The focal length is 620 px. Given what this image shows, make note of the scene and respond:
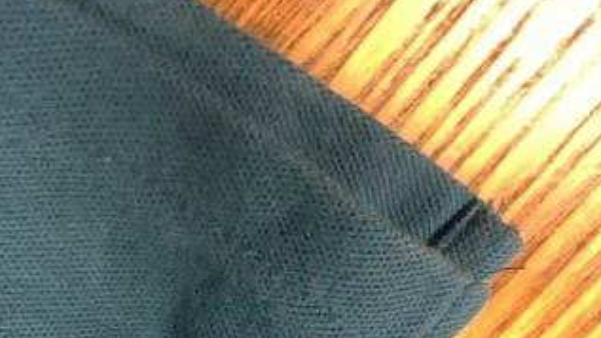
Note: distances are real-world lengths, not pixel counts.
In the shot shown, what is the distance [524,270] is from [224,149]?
63 millimetres

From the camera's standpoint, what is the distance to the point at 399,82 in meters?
0.10

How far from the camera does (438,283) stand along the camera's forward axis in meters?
0.11

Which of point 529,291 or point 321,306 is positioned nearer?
point 321,306

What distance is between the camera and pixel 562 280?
12.6 centimetres

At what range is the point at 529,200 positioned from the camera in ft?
0.39

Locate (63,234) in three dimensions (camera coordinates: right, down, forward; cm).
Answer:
(-3.7, 1.0, 9.2)

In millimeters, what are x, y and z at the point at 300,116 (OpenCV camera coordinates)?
(0, -8, 96)

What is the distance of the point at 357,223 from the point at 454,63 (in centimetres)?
3.0

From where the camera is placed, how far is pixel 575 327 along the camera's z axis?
0.13 m

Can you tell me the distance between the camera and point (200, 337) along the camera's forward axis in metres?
0.10

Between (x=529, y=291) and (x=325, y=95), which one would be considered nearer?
(x=325, y=95)

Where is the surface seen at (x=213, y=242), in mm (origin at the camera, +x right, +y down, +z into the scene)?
(-14, 12, 98)

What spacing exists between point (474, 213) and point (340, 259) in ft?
0.08

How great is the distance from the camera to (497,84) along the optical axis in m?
0.11

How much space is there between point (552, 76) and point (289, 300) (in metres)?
0.06

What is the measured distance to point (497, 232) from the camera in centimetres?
11.1

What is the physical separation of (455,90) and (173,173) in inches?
1.87

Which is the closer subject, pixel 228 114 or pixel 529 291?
pixel 228 114

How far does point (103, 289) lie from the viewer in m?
0.10

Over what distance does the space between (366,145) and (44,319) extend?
0.06 metres
